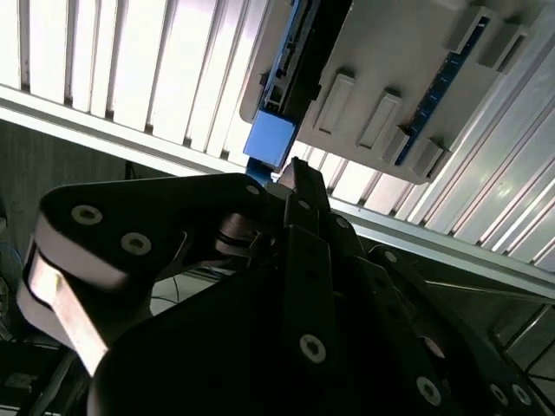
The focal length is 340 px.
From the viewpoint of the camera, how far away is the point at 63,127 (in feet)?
1.12

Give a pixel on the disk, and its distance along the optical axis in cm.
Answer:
(270, 143), 18.3 cm

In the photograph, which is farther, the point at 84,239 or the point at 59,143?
the point at 59,143

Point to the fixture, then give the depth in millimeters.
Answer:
(390, 70), 299 millimeters

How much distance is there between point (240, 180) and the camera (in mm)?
117

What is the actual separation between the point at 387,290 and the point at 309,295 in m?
0.03

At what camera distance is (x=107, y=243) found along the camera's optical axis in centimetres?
7.2

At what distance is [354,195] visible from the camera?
14.82 inches

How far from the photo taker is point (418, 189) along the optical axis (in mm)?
370

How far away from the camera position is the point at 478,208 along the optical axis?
381 mm

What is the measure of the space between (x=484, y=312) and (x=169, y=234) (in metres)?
1.74

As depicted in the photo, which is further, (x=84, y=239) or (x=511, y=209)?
(x=511, y=209)

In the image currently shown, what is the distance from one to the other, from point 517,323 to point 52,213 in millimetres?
1906

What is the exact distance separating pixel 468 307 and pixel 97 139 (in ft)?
5.21

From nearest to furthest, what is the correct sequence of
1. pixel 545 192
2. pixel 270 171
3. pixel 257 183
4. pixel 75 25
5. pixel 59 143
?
pixel 257 183 < pixel 270 171 < pixel 75 25 < pixel 545 192 < pixel 59 143

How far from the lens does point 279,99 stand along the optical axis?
175 millimetres

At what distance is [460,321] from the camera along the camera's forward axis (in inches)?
4.01

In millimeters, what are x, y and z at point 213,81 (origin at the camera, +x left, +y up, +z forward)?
(58, 116, 318)

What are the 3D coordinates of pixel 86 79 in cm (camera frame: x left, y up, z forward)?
(17.8, 11.9, 31.9)
